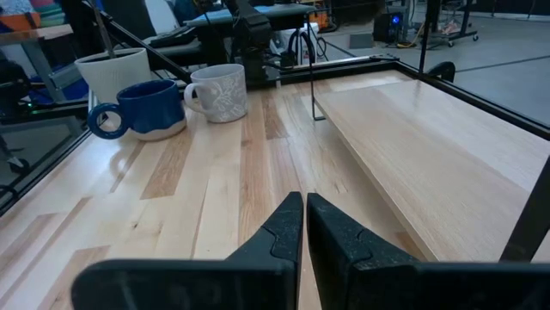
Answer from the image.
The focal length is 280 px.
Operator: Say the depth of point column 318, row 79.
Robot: From the lens, point column 318, row 79 is about 29.7 in away.
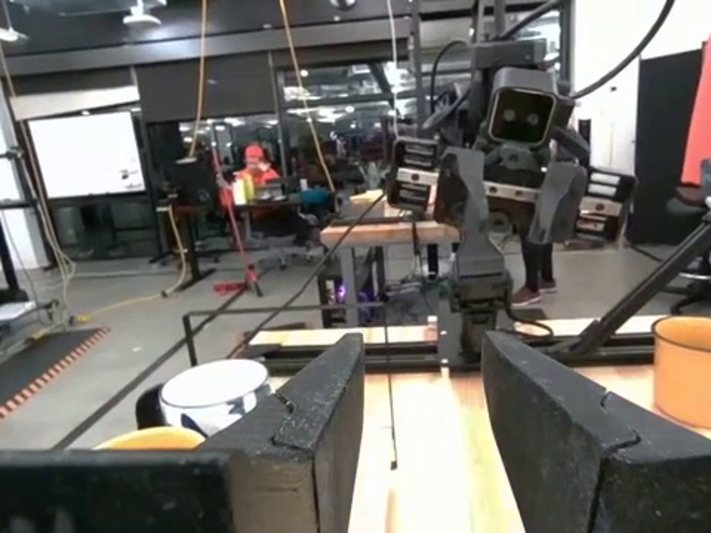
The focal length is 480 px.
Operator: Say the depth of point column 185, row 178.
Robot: From the lens, point column 185, row 178 is about 173.8 in away.
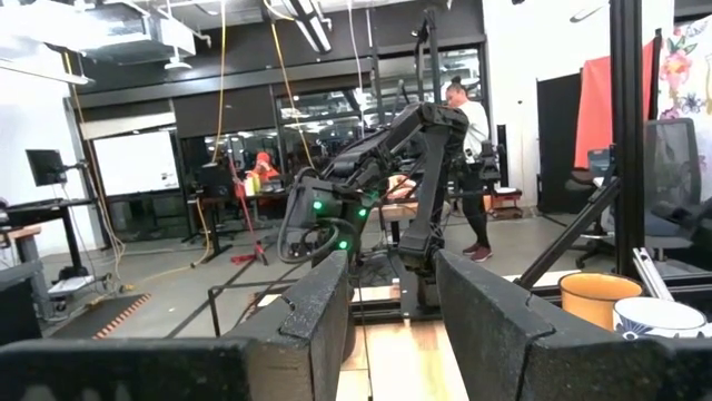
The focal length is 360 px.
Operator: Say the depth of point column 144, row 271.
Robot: From the lens, point column 144, row 271 is about 173.0 in away.
